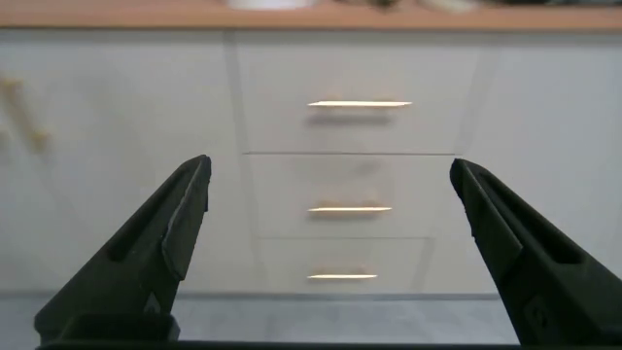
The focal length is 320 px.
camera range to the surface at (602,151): 23.3 in
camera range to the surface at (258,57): 19.0 in
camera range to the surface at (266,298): 35.6 in
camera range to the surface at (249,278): 31.2 in
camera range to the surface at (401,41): 18.6 in
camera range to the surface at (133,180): 24.0 in
